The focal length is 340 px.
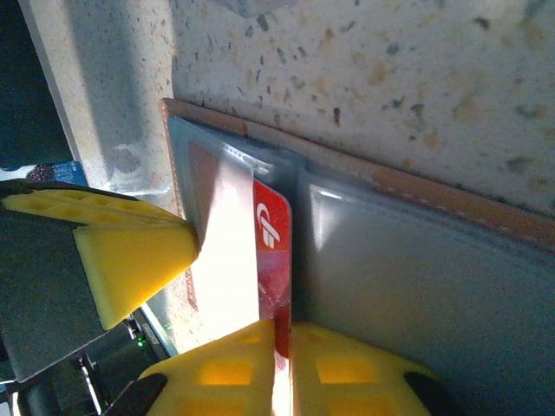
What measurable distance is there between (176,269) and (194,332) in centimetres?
13.0

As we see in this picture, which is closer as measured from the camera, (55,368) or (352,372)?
(352,372)

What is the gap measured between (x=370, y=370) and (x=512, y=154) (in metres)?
0.047

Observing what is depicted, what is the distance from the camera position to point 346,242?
0.068 meters

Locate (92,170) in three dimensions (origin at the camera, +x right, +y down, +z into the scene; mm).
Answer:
(-216, -48, 391)

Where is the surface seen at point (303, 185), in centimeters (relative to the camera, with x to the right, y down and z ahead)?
(0.5, -0.5, 7.3)

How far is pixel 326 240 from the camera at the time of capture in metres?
0.072

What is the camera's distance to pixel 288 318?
0.083 meters

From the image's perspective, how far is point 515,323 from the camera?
0.048m

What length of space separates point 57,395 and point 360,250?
0.408 m

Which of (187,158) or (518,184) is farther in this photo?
(187,158)

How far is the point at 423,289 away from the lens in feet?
0.188

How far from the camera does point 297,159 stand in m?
0.075

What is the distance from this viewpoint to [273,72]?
7.9cm

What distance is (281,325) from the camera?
88 mm

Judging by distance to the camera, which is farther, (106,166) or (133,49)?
(106,166)

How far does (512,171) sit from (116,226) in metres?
0.104

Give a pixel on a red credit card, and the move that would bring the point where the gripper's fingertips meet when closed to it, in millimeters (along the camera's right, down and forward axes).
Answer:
(270,226), offset (-3, -31, -14)
